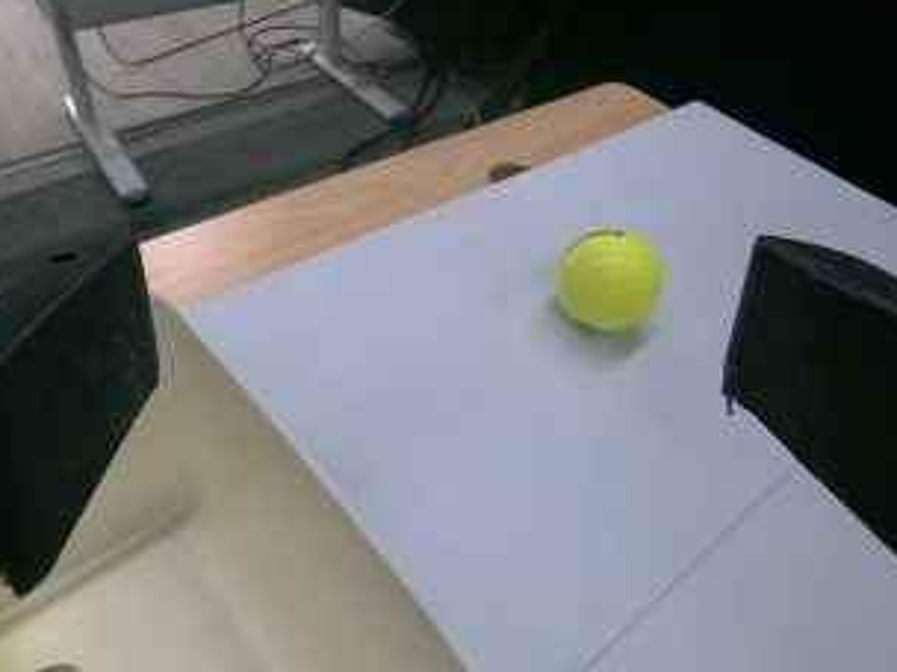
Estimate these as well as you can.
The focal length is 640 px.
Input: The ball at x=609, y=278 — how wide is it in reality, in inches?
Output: 2.5
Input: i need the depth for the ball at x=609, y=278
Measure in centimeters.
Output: 38.9
